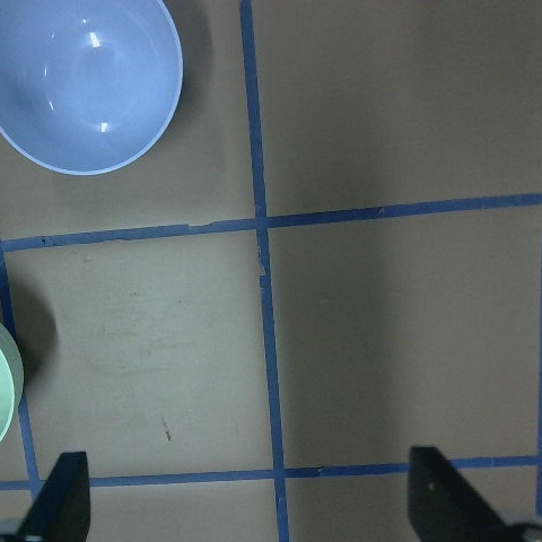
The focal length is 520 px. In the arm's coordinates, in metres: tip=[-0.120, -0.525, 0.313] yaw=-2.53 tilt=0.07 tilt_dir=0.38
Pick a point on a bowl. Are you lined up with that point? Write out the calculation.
Bowl: at (81, 76)
Where the gripper would land: (243, 302)
Error right in the picture ≈ -0.132 m
Error up in the picture ≈ 0.195 m
Picture right, in the arm's axes = (cos(yaw), sin(yaw)) = (cos(-2.53), sin(-2.53)) = (-0.819, -0.574)
Picture up, in the arm's axes = (-sin(yaw), cos(yaw)) = (0.574, -0.819)
Move = error right × picture right + error up × picture up = -0.132 × (-0.819, -0.574) + 0.195 × (0.574, -0.819) = (0.220, -0.084) m
Target = tip + move = (-0.120, -0.525) + (0.220, -0.084) = (0.100, -0.609) m
Length of the move = √(0.220² + (-0.084)²) = 0.235 m
Lined up (within 0.02 m)? 0.235 ≥ 0.02, so no
